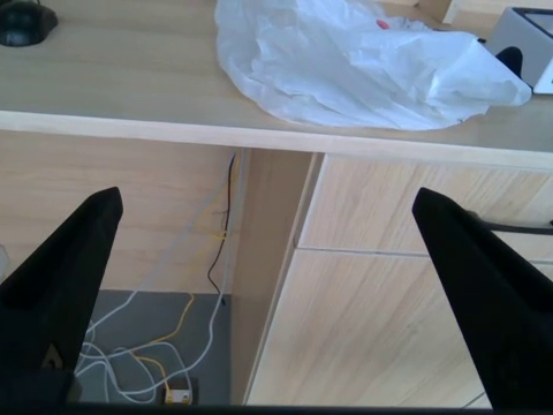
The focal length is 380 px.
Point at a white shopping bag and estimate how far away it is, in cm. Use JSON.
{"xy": [358, 63], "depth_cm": 26.2}
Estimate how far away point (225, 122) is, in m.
0.31
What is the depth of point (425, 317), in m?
0.51
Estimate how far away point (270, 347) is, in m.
0.57
